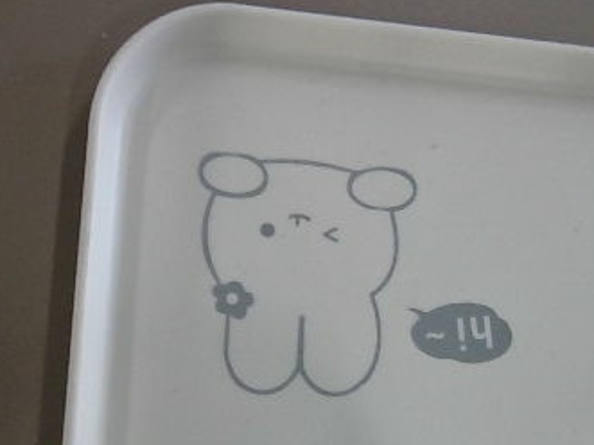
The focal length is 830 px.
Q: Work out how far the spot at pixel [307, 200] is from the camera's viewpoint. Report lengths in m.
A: 0.227
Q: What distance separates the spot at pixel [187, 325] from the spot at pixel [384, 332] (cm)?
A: 5.3
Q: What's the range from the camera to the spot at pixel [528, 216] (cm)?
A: 24.1
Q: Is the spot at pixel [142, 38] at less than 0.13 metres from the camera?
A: No.
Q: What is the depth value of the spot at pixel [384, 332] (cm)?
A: 22.5
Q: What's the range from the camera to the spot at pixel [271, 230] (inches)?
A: 8.8
